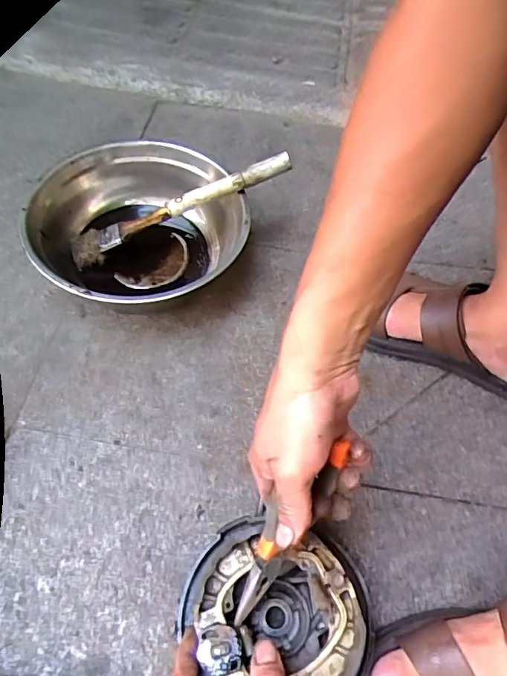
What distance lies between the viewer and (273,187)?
2.237ft

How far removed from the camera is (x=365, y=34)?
0.950m

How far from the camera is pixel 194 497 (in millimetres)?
467

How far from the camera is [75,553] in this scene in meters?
0.433

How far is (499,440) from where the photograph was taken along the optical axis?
1.642 feet

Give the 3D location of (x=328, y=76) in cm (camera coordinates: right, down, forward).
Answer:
(13.0, -45.5, 84.2)

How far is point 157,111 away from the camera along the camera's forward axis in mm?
753

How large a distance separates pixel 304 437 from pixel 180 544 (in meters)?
0.216

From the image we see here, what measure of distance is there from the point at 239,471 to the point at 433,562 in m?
0.198

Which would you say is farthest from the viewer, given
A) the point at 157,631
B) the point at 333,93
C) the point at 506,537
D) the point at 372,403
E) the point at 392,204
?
the point at 333,93

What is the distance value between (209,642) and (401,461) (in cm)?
24.8

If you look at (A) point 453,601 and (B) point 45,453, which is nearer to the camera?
(A) point 453,601

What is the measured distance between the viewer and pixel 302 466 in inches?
11.87

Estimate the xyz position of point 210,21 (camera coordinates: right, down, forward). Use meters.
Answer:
(-0.081, -0.598, 0.914)

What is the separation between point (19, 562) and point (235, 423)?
0.230m

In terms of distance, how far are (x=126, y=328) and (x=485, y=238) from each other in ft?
1.574

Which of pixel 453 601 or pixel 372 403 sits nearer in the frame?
pixel 453 601

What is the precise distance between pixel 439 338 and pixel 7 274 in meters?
0.500

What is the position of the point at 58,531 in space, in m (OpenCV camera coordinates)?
(-0.178, 0.176, 0.440)

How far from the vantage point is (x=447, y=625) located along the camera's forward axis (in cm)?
37.9

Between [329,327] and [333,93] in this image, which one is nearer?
[329,327]

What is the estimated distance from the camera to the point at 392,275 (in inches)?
11.82

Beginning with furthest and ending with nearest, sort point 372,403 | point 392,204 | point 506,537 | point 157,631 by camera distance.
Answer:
1. point 372,403
2. point 506,537
3. point 157,631
4. point 392,204
